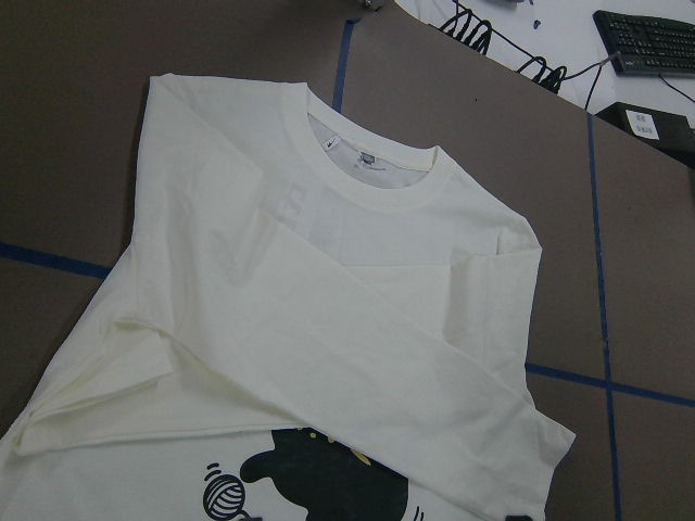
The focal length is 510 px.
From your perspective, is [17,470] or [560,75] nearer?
[17,470]

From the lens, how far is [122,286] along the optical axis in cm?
37.6

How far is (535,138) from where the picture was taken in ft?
2.21

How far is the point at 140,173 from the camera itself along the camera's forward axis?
1.340 ft

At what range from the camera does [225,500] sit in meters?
0.37

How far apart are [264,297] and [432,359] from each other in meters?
0.18

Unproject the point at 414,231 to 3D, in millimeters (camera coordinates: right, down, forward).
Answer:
(69, -33, 529)

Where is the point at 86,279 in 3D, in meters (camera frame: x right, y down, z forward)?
(-0.191, 0.012, 0.369)

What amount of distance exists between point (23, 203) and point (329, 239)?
245mm

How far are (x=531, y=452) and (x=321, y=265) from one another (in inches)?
11.43

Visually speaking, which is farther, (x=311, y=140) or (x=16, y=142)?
(x=311, y=140)

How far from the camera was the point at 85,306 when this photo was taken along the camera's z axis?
1.192ft

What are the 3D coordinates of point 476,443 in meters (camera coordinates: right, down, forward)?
(0.123, 0.173, 0.487)

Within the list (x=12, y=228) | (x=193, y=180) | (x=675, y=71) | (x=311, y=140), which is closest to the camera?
(x=12, y=228)

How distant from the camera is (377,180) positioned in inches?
20.64

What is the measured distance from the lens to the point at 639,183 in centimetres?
76.6

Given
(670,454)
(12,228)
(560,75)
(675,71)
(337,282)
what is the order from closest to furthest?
1. (12,228)
2. (337,282)
3. (670,454)
4. (560,75)
5. (675,71)

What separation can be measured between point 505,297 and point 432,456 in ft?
0.65

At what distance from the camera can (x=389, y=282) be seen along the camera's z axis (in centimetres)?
49.3

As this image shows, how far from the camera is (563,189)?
2.203 ft

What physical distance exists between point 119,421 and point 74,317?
3.17 inches

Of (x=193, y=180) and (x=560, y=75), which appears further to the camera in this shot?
(x=560, y=75)

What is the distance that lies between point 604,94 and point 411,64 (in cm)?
58.3
